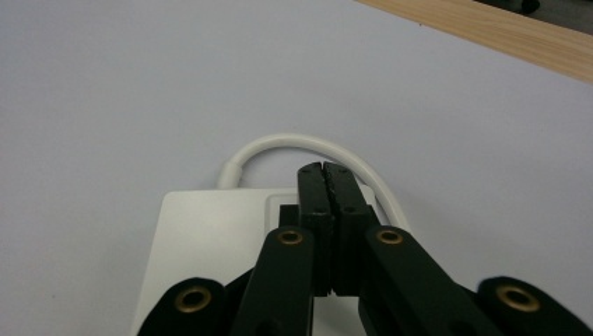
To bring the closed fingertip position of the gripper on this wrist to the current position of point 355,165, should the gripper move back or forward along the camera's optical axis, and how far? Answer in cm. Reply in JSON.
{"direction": "forward", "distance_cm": 3.9}

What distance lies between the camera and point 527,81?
19.0cm

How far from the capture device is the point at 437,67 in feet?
0.653

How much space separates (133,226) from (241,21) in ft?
0.557

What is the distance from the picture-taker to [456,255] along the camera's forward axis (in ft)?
0.430

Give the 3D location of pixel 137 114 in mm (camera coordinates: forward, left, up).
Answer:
(182, 95, 32)

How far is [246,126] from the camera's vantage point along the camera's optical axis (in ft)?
0.571

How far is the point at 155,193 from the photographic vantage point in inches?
5.95

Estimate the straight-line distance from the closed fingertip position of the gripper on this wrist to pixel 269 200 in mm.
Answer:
21

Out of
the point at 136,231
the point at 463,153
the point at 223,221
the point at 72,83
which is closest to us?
the point at 223,221

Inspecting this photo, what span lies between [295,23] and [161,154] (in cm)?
14.2

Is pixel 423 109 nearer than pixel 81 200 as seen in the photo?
No

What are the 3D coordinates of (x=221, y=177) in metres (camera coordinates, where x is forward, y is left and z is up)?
(0.143, 0.035, -0.004)

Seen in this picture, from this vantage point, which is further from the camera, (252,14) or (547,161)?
(252,14)

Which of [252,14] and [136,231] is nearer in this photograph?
[136,231]

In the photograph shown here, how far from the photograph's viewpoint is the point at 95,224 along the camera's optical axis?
0.143 meters

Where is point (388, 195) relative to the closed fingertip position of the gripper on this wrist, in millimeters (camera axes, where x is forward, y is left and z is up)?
(28, -34, -6)

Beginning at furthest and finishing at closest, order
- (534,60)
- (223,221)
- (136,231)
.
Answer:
(534,60)
(136,231)
(223,221)

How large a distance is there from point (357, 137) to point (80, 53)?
0.205m

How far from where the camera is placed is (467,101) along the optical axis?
0.181 metres

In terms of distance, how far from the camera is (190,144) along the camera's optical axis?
168mm

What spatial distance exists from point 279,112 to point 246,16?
0.351ft

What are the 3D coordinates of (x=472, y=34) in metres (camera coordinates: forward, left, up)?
(0.253, -0.147, 0.112)

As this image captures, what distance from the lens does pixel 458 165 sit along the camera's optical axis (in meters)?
0.156

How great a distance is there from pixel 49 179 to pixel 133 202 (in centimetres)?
5.0

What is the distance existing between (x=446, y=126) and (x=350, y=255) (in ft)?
0.427

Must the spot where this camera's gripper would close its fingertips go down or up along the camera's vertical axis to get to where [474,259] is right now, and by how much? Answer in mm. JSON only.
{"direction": "down", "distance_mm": 33}
